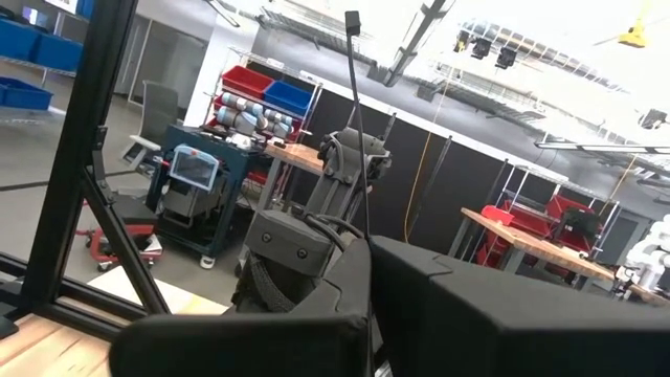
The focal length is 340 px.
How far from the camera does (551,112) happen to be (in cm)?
436.8

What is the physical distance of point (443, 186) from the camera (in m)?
4.396

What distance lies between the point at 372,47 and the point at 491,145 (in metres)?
2.090

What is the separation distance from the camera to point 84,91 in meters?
0.437

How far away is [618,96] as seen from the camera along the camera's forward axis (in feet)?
12.504

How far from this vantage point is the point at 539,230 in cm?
380.7

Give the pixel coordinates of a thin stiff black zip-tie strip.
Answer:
(360,141)

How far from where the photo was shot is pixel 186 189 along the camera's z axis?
2442 mm

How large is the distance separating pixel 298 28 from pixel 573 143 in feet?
13.129

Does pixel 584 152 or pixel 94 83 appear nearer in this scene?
pixel 94 83

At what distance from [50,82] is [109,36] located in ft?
16.191

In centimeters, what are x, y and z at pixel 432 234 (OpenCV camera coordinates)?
(124.9, 56.1, 439.6)

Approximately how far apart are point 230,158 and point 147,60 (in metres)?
3.164

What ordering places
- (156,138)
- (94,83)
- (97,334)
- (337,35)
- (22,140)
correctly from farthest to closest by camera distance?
(337,35)
(22,140)
(156,138)
(97,334)
(94,83)

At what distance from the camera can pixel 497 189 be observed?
4.367 metres

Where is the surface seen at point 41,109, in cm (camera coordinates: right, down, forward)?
(-311.1, -85.7, 353.9)

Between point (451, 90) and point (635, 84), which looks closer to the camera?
point (635, 84)

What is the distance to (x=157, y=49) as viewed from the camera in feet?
14.647
